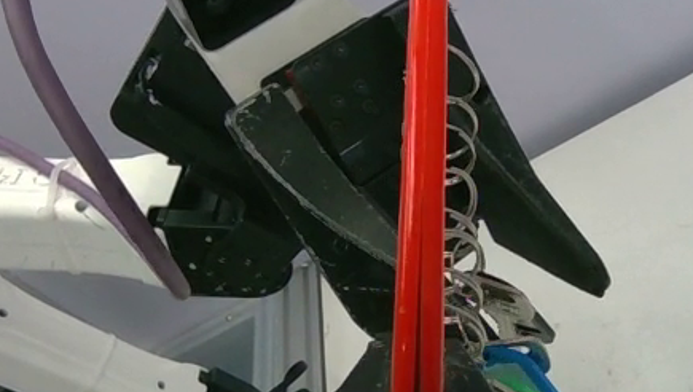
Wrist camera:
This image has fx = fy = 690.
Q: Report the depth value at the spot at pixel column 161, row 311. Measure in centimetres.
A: 88.3 centimetres
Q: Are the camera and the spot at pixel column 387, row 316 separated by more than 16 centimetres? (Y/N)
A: Y
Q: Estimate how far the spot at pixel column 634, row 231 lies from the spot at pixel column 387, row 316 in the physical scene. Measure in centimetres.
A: 42.2 centimetres
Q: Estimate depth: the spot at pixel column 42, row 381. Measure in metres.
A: 0.495 metres
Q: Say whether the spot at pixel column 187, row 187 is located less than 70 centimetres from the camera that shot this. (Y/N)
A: Y
